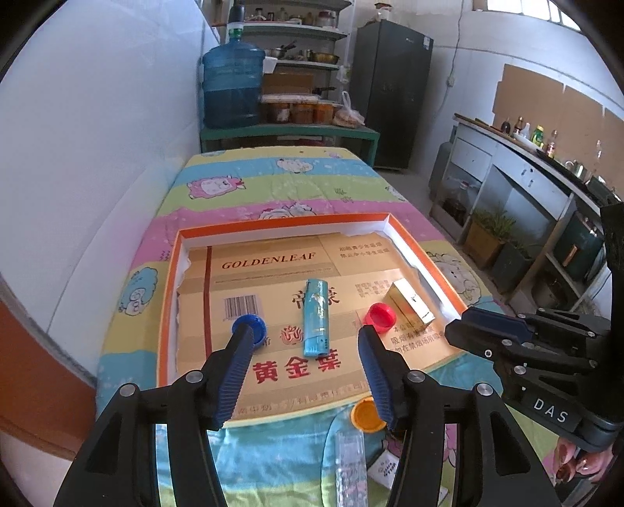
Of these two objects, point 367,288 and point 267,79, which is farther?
point 267,79

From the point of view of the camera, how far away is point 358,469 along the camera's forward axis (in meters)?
0.12

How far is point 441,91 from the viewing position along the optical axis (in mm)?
1531

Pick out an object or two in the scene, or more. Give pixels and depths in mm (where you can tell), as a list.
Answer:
- teal lighter (315, 316): 220 mm
- clear plastic tube (348, 456)
- orange-rimmed tray (281, 222): 307 mm
- white card (385, 468)
- gold box (411, 302): 238 mm
- water jug (231, 91)

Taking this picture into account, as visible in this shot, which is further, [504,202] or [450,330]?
[504,202]

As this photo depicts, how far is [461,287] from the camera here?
292 millimetres

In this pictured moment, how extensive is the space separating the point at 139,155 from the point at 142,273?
205mm

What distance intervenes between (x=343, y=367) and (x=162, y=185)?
476mm

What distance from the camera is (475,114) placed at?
130.9 cm

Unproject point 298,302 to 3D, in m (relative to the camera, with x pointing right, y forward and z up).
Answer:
(-0.010, 0.243, -0.035)

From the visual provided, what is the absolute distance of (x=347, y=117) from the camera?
95.2 cm

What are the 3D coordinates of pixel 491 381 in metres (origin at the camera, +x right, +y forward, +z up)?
(0.204, 0.186, -0.127)

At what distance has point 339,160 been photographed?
0.61 metres

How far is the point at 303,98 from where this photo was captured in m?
0.88

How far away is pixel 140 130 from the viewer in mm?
280

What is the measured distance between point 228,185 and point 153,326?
330 mm

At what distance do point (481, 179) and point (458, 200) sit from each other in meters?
0.30

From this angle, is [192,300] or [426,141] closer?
[192,300]
